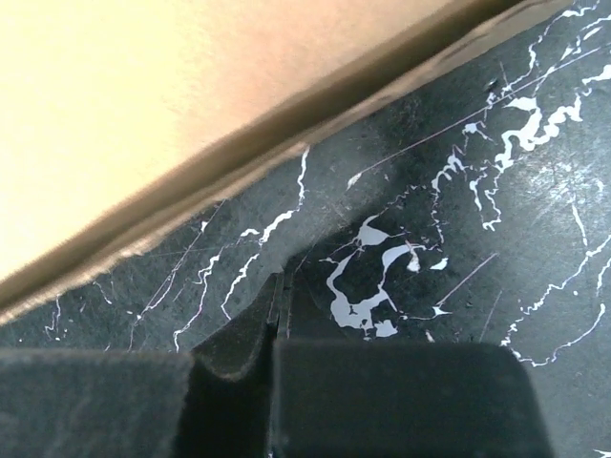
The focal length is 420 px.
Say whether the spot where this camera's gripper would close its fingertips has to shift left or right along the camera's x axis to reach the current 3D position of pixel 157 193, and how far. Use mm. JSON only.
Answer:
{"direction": "left", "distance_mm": 51}

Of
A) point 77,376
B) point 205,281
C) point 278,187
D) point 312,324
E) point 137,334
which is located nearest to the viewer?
point 77,376

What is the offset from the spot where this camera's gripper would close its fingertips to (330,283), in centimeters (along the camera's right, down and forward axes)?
(1.7, 0.1, 0.1)

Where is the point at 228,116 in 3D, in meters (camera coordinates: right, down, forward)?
(-0.026, -0.038, 0.143)

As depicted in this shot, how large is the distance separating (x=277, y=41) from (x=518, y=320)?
116 mm

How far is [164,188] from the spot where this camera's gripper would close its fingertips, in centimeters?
6.0

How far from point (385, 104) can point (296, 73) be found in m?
0.03

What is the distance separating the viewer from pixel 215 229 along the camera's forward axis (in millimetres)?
162

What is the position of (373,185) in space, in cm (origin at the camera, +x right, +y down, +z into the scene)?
(2.2, -1.4, 13.7)

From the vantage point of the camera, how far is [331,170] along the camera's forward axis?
14.1 centimetres

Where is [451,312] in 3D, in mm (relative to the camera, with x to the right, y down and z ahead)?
(48, 28, 137)

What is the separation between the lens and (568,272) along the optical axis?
0.400 ft

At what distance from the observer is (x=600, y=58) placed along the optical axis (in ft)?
0.35

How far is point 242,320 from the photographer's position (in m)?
0.10

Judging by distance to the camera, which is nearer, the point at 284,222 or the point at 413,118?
the point at 413,118

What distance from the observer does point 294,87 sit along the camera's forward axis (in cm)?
13.3

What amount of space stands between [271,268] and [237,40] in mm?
80

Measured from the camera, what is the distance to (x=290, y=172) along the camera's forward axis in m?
0.15

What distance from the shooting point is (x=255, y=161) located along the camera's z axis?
0.15 metres

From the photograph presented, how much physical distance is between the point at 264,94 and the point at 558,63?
86 mm

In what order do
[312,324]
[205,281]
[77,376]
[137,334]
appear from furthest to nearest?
[137,334] → [205,281] → [312,324] → [77,376]

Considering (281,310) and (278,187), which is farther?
(278,187)

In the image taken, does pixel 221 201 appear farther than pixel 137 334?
No

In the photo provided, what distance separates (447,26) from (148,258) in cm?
14.2

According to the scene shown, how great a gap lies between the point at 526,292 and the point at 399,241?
0.04 meters

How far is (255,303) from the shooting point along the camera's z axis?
110mm

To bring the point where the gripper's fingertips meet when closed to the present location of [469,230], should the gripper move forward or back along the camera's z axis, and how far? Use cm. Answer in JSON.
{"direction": "back", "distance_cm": 2.0}
